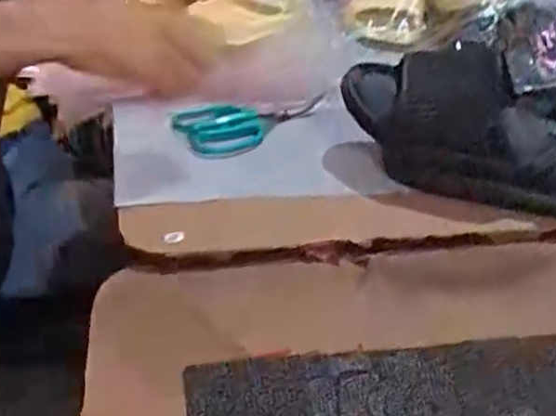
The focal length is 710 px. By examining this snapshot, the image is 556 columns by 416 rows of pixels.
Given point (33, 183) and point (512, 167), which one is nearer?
point (512, 167)

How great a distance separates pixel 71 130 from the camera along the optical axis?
0.815m

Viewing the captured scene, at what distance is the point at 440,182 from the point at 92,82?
35.1cm

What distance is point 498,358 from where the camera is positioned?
18.15 inches

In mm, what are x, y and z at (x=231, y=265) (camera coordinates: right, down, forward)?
(-35, 43, 543)

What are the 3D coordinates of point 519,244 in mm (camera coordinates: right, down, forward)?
(194, 30, 567)

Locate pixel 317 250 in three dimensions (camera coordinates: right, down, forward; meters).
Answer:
(0.030, 0.032, 0.542)

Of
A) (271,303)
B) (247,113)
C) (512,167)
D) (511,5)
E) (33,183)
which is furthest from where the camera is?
(33,183)

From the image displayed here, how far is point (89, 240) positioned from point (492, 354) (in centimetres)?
66.8

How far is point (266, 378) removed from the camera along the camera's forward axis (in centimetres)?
43.6

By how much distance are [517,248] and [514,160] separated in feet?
0.286

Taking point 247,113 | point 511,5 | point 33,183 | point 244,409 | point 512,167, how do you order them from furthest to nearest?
1. point 33,183
2. point 511,5
3. point 247,113
4. point 512,167
5. point 244,409

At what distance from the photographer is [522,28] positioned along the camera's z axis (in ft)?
2.691

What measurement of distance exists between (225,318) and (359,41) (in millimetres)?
437

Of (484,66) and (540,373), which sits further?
(484,66)

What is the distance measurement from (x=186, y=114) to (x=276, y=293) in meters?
0.226

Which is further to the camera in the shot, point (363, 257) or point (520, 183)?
point (520, 183)

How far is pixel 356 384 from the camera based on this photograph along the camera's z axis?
43.9cm

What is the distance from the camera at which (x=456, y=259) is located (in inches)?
22.08

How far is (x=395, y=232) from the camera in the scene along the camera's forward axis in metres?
0.555

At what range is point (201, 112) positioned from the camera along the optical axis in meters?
0.682

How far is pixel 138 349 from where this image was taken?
55.3 cm

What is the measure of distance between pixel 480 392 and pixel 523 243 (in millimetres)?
167
